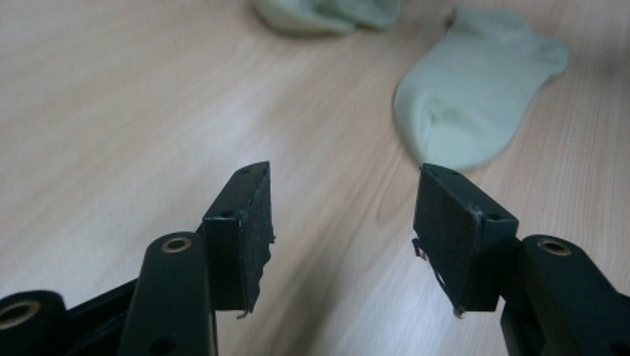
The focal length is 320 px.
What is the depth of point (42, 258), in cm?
12.2
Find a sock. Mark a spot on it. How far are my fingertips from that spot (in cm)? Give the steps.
Where the fingertips would meet: at (342, 199), depth ~ 11.4 cm
Sock: at (467, 89), depth ~ 21.5 cm
Ahead = object depth - fingertip depth = 21.5 - 11.4 = 10.1 cm
Right of the fingertips ~ 9.2 cm
Down from the fingertips ~ -6.7 cm
Distance = sqrt(ahead**2 + right**2 + down**2) = sqrt(10.1**2 + 9.2**2 + (-6.7)**2) = 15.2 cm
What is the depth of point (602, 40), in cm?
29.5
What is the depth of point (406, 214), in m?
0.16
